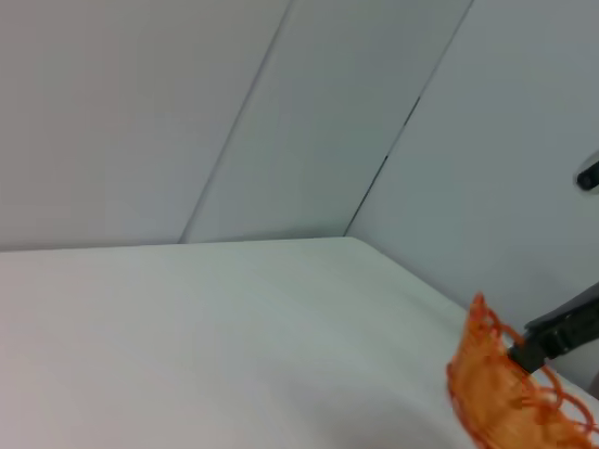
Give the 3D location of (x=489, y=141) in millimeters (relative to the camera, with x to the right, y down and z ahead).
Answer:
(255, -111, 888)

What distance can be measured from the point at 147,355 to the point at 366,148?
0.511 meters

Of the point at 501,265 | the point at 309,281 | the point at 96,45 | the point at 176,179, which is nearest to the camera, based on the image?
the point at 96,45

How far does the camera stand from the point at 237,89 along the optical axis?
23.32 inches

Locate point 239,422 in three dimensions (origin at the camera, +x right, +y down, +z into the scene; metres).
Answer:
(-0.039, 0.129, 0.429)

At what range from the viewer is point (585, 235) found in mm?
831

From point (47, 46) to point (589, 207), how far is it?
2.183ft

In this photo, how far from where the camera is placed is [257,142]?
0.667 metres

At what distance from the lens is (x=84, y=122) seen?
475 millimetres

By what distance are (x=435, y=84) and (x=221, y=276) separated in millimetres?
469

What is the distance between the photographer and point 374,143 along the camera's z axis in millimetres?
898

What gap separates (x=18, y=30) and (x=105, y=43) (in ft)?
0.216

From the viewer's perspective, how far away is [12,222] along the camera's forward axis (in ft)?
1.555

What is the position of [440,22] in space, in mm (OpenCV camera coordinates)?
(179, -259, 853)

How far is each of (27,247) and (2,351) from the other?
0.132m

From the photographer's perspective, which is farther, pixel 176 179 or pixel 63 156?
pixel 176 179

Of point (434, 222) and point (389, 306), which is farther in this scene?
point (434, 222)

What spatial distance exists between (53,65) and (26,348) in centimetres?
17.9

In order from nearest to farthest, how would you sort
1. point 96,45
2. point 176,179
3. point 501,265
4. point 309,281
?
point 96,45 < point 176,179 < point 309,281 < point 501,265

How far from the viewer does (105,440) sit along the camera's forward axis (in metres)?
0.359

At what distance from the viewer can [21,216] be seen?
0.476 m

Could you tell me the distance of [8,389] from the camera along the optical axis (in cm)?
36.0

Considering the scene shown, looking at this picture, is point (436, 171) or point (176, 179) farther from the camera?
point (436, 171)
